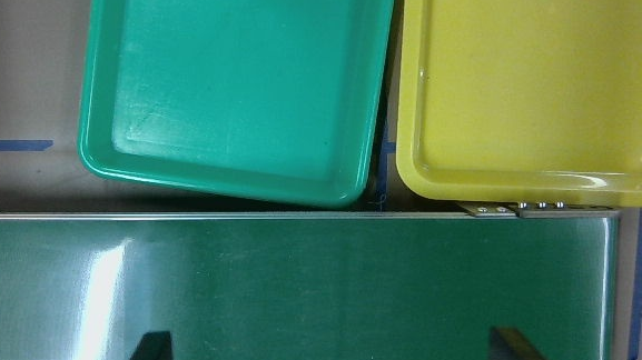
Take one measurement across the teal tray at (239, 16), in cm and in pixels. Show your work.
Physical size ≈ 24.9 cm
Opposite edges: (91, 16), (384, 49)
Size in pixels = √((384 − 91)² + (49 − 16)²) = 295 px
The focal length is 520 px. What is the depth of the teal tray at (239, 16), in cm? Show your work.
Distance = focal length × physical size / size in pixels = 520 × 24.9 / 295 = 43.9 cm
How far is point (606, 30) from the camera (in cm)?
44.7
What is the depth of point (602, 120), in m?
0.453
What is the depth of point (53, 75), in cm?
47.0
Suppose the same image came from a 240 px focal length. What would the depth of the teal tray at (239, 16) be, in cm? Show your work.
Distance = focal length × physical size / size in pixels = 240 × 24.9 / 295 = 20.3 cm
